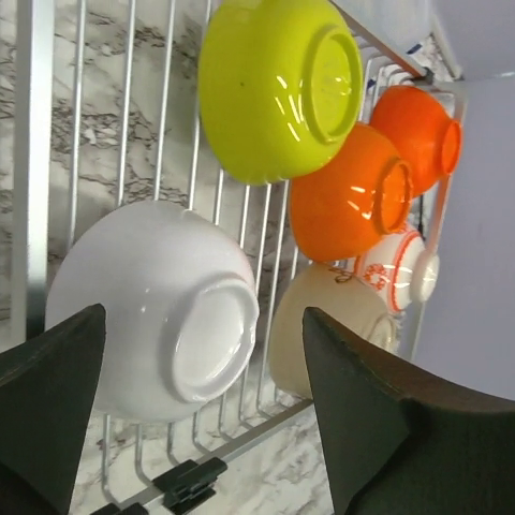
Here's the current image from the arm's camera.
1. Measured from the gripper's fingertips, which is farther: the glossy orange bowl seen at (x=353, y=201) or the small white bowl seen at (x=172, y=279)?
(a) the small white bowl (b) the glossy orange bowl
(b) the glossy orange bowl
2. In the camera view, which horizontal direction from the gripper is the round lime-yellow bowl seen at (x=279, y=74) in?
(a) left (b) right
(b) right
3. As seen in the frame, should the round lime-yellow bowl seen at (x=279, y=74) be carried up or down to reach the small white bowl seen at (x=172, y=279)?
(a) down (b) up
(a) down
